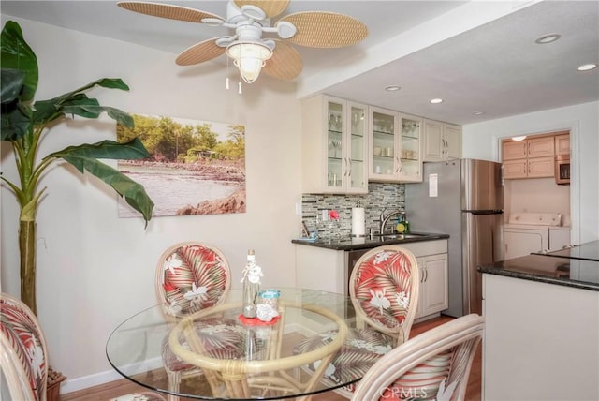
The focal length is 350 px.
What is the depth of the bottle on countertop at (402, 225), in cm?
421.9
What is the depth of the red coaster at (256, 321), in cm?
162.3
